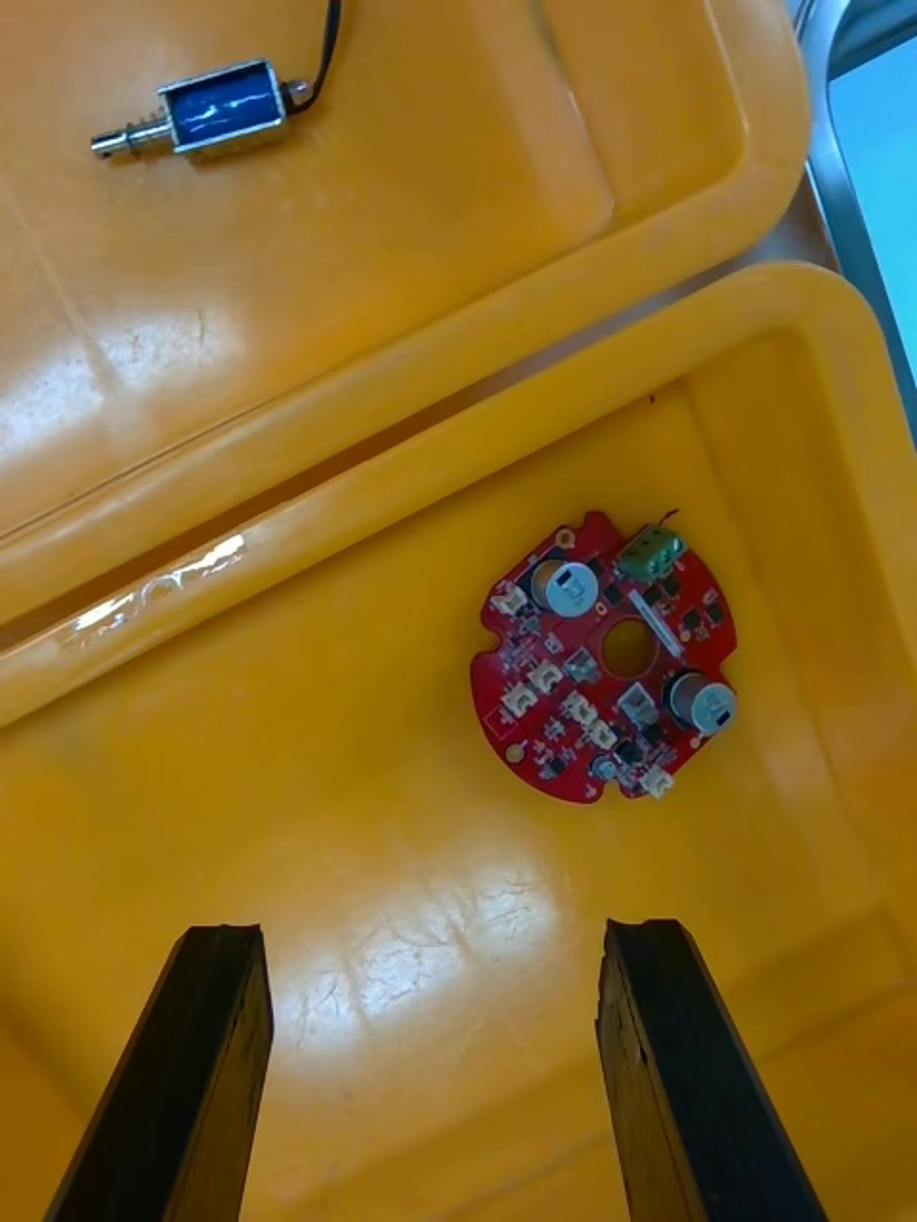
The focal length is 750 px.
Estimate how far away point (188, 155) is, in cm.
20.0
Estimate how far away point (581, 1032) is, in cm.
28.1
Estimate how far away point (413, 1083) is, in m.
0.28
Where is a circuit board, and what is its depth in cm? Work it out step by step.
Position in the image: (549, 697)
Opposite edges: (505, 763), (704, 564)
Size in the image = sqrt((704 - 505)^2 + (763 - 564)^2) = 281 px
Physical size ≈ 9.1 cm
Distance from the camera = focal length * physical size / size in the image = 750 * 9.1 / 281 = 24.3 cm
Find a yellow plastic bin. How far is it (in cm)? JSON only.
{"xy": [434, 957], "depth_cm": 26.6}
